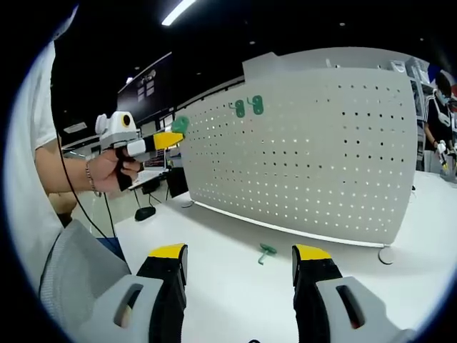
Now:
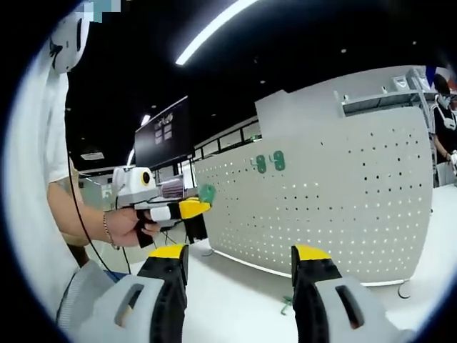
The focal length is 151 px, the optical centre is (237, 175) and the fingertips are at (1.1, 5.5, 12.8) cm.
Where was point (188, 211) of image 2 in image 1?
[161, 141]
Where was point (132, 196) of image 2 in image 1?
[112, 137]
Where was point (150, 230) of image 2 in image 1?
[128, 169]
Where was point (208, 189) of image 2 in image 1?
[181, 121]
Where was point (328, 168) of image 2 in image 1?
[307, 118]
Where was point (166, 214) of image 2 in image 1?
[141, 146]
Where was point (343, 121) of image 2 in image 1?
[326, 71]
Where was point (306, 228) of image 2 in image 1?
[285, 185]
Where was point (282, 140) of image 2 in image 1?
[263, 86]
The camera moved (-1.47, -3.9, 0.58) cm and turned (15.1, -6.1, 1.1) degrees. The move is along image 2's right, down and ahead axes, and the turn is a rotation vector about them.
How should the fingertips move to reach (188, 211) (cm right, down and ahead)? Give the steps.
In image 1: (161, 141)
Lens distortion: too large to triangulate
Depth by eye ≈ 22.1 cm
Right of the camera ≈ -7.6 cm
Down from the camera ≈ 5.6 cm
From the fingertips = (right, down, depth) − fingertips = (-7.6, 5.6, 22.1) − (1.1, 5.5, 12.8) = (-8.7, 0.1, 9.3) cm
Is that point where the fingertips would close? no
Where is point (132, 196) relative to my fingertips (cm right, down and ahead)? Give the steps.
In image 1: (112, 137)
Lens distortion: too large to triangulate
Depth by eye ≈ 21.0 cm
Right of the camera ≈ -17.8 cm
Down from the camera ≈ 3.6 cm
From the fingertips = (right, down, depth) − fingertips = (-17.8, 3.6, 21.0) − (1.1, 5.5, 12.8) = (-18.9, -1.9, 8.2) cm
Is that point where the fingertips would close? no
